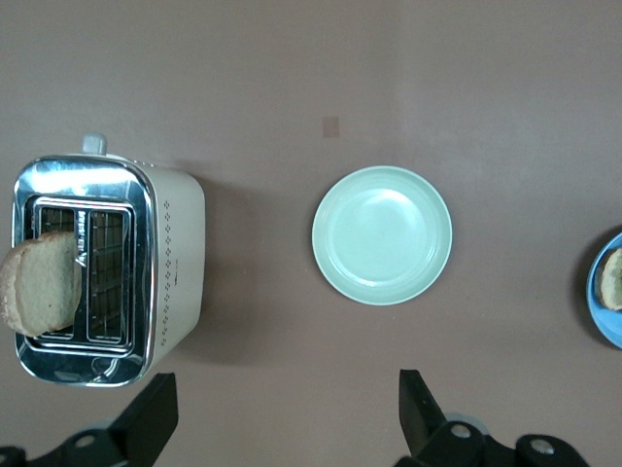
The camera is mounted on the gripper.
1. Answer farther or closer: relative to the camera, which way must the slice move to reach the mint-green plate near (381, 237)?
farther
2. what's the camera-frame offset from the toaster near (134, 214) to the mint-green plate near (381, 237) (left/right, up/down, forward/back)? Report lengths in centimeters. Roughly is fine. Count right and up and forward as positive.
28, -2, 17
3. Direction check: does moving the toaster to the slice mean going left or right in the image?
left
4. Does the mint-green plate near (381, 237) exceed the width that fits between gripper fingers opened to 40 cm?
No
